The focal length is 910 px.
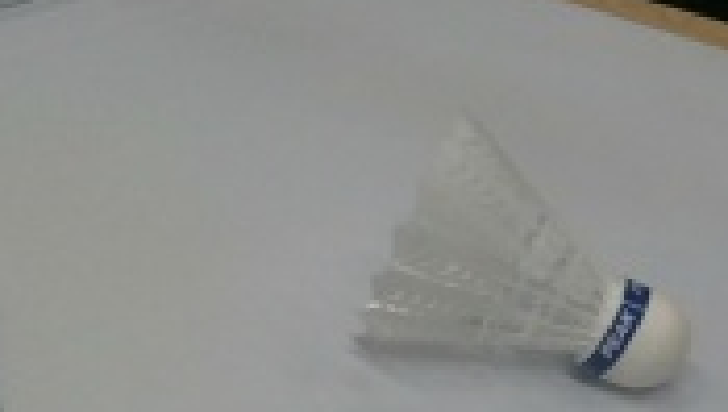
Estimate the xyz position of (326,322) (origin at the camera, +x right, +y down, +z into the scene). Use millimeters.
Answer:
(-11, 32, 249)

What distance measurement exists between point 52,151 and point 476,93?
0.171m

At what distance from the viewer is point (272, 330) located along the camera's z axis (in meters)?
0.244

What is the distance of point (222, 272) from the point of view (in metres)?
0.266

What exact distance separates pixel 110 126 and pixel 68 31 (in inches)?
3.81

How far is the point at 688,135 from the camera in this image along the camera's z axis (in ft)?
1.187

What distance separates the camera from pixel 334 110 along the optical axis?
0.362 metres

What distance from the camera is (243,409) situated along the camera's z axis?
0.714 ft

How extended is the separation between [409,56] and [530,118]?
7.2 cm

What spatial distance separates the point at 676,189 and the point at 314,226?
12.9 centimetres

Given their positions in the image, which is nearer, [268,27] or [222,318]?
[222,318]

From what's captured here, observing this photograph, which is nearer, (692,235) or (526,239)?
(526,239)

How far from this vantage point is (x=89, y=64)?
384 mm

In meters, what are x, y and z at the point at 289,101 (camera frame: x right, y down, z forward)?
(-0.031, -0.041, 0.366)

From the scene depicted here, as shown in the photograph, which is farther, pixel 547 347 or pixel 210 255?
pixel 210 255

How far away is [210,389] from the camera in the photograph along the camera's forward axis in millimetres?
223

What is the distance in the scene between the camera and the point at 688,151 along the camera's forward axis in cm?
35.0

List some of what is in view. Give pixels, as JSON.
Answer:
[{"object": "blue band", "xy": [621, 335]}]
